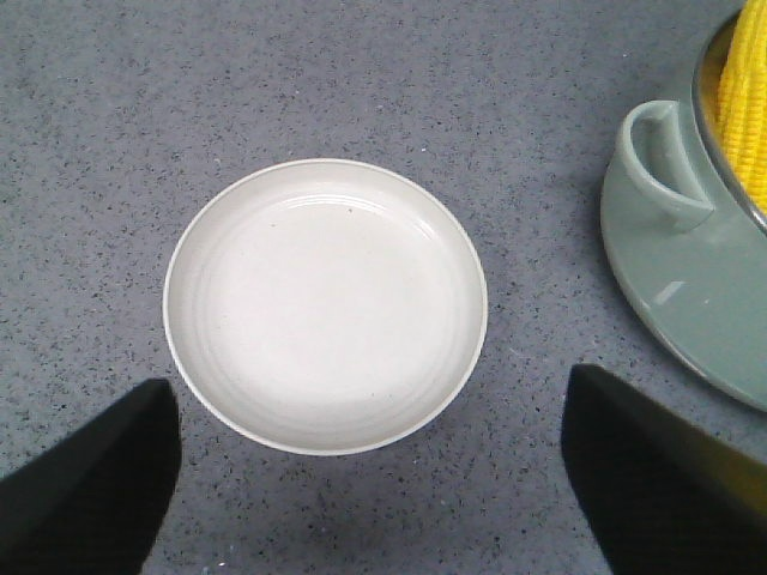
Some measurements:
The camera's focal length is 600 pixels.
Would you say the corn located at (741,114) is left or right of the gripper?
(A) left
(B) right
B
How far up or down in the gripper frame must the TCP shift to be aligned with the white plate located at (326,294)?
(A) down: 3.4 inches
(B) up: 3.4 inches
A
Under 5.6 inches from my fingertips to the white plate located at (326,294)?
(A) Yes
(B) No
B
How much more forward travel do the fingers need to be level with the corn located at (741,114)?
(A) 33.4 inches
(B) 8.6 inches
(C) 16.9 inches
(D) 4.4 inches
B
